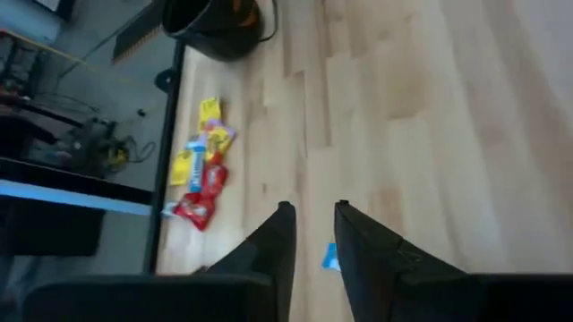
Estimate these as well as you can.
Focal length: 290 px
Q: depth from camera for pixel [208, 167]
A: 388 millimeters
B: 268 millimeters
C: 814 millimeters
D: 562 millimeters
A: D
Q: Are the camera and pixel [485, 239] separated by more than 400 millimeters?
A: No
B: Yes
A: A
Q: Please estimate how far pixel [268, 162] lies from pixel [427, 152].
A: 70 millimeters
B: 132 millimeters
C: 249 millimeters
D: 472 millimeters
A: C
Q: What is the direct line distance between pixel [485, 239] and pixel [208, 167]?
A: 452 millimeters
B: 787 millimeters
A: A
Q: is the camera less than 240 millimeters away from pixel [427, 152]
A: No
B: Yes
A: A
Q: Which has more distance from the camera: pixel [146, 33] or pixel [344, 238]?
A: pixel [146, 33]
B: pixel [344, 238]
A: A
